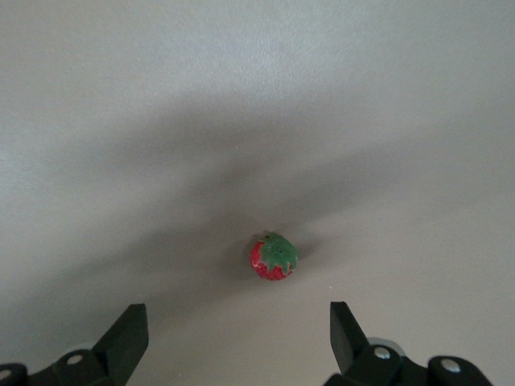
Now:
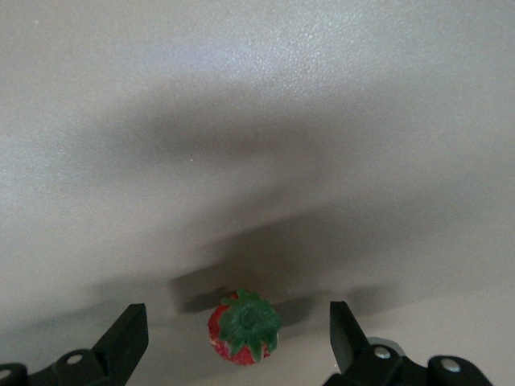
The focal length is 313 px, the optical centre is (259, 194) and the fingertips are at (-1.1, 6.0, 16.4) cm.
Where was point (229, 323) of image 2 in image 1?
[266, 252]
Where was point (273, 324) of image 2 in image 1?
[293, 252]
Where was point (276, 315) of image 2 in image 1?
[294, 247]
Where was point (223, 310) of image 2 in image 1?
[261, 244]
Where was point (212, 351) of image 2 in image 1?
[251, 272]
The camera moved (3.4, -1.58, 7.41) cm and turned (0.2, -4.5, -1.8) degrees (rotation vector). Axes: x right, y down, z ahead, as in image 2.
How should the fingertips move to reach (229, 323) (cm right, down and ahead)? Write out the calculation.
In image 1: (266, 252)
Lens distortion: small
Without the rotation = (266, 252) rotated by (-0.2, 4.5, 1.8) degrees = (289, 254)
Shift in y = 254 - 323 = -69 px
Pixels from centre = 254 - 194 = 60 px
Depth = (focal length * move down - pixels from centre * move ahead) / shift = (313 * (-1.58) - 60 * 7.41) / (-69) = (-494.54 - 444.6) / (-69) = -939.14 / (-69) = 13.6 cm
Right of the camera = (x - centre x) * depth / focal length = (229 - 259) * 13.6 / 313 = -1.3 cm
Down from the camera = (y - centre y) * depth / focal length = (323 - 194) * 13.6 / 313 = 5.6 cm
From the fingertips = (right, down, depth) - fingertips = (-1.3, 5.6, 13.6) - (-1.1, 6.0, 16.4) = (-0.2, -0.4, -2.8) cm
Between the fingers? maybe
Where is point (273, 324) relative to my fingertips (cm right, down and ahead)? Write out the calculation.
In image 1: (293, 252)
Lens distortion: small
Without the rotation = (293, 252) rotated by (-0.2, 4.5, 1.8) degrees = (316, 255)
Shift in y = 255 - 324 = -69 px
Pixels from centre = 255 - 194 = 61 px
Depth = (focal length * move down - pixels from centre * move ahead) / shift = (313 * (-1.58) - 61 * 7.41) / (-69) = (-494.54 - 452.01) / (-69) = -946.55 / (-69) = 13.7 cm
Right of the camera = (x - centre x) * depth / focal length = (273 - 259) * 13.7 / 313 = 0.6 cm
Down from the camera = (y - centre y) * depth / focal length = (324 - 194) * 13.7 / 313 = 5.7 cm
From the fingertips = (right, down, depth) - fingertips = (0.6, 5.7, 13.7) - (-1.1, 6.0, 16.4) = (1.7, -0.3, -2.7) cm
Between the fingers? maybe
